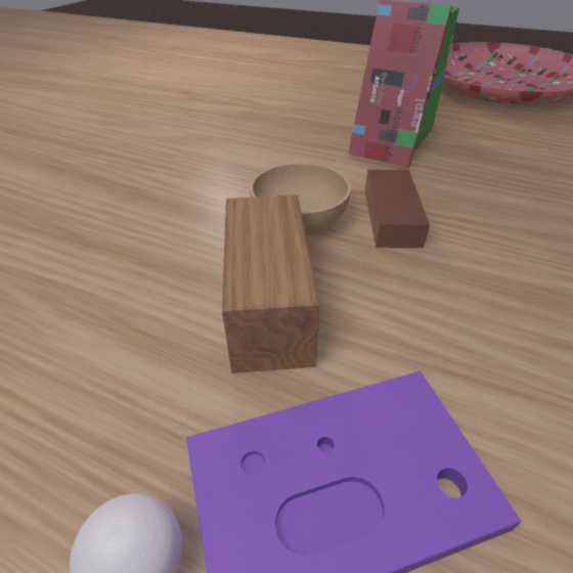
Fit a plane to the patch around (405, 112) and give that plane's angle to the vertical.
19 degrees
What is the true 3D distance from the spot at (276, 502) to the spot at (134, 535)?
6.0 centimetres
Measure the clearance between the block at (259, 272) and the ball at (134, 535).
8.0 centimetres
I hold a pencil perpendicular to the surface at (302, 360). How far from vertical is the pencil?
90 degrees
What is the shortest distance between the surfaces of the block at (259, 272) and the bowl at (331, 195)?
0.7 centimetres
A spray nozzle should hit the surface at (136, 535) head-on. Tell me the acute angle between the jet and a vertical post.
23 degrees
